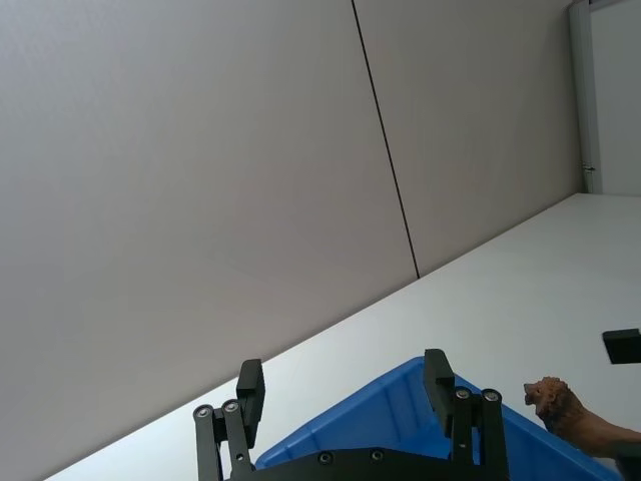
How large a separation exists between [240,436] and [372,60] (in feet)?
1.756

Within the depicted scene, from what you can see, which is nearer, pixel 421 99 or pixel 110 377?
pixel 110 377

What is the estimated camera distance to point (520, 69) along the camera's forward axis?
67.5cm

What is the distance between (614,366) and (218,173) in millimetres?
469

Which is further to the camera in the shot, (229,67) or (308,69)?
(308,69)

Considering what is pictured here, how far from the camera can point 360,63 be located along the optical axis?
550 mm

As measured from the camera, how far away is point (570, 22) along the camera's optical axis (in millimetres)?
698

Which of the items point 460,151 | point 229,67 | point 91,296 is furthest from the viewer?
point 460,151

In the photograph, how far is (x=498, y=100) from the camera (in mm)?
666

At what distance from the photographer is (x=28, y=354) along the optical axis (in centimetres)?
41.9

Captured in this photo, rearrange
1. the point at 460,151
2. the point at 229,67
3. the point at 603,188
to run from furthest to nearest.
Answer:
the point at 603,188
the point at 460,151
the point at 229,67

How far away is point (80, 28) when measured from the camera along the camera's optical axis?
1.328 ft

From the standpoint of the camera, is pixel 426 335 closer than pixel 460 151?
Yes

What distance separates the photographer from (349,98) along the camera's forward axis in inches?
21.69

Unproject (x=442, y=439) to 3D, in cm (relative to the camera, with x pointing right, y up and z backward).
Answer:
(10.6, -18.1, -34.6)

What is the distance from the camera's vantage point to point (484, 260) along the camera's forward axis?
64.4 centimetres

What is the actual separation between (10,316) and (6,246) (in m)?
0.074

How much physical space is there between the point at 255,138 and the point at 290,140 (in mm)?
48

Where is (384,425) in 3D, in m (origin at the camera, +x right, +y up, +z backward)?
(0.053, -0.164, -0.337)

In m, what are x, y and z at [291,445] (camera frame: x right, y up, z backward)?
(-0.023, -0.160, -0.298)

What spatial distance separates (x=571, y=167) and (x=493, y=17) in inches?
13.39

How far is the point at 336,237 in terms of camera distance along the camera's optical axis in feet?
1.883

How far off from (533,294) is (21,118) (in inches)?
24.74
